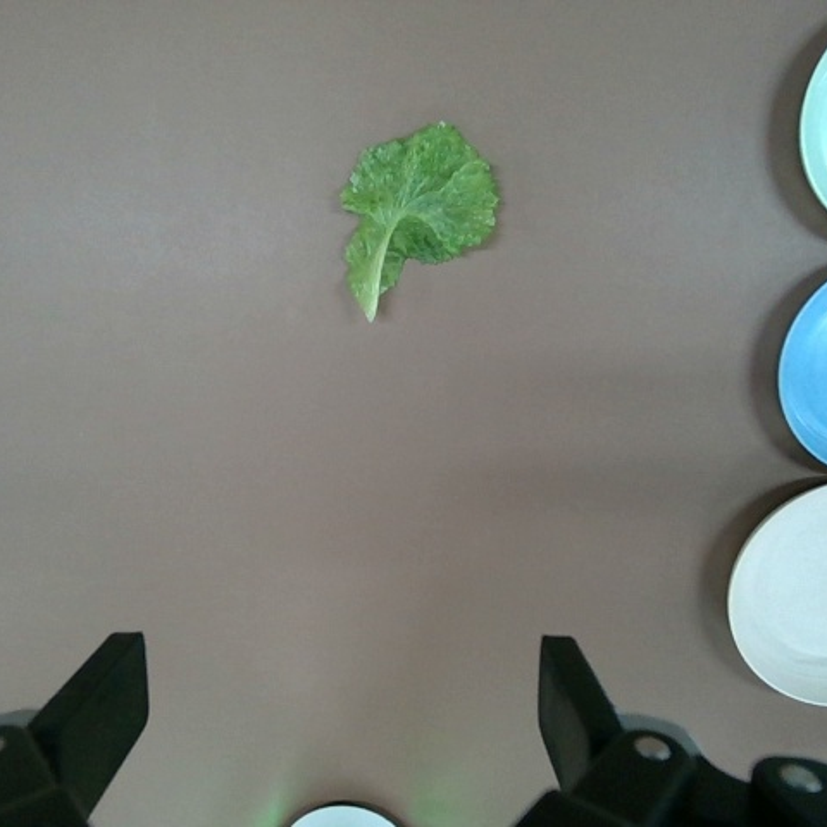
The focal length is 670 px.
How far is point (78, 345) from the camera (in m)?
0.613
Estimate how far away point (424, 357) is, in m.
0.605
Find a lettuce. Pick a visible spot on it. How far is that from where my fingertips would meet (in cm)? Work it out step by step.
Where the fingertips would meet: at (342, 673), depth ≈ 16.4 cm
Lettuce: at (422, 190), depth ≈ 56.5 cm
Forward = object depth - fingertip depth = 56.5 - 16.4 = 40.1 cm
Right of the fingertips ≈ 4.3 cm
Down from the fingertips ≈ -25.8 cm
Total distance = sqrt(forward^2 + right^2 + down^2) = sqrt(40.1^2 + 4.3^2 + (-25.8)^2) = 47.9 cm
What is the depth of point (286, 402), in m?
0.617
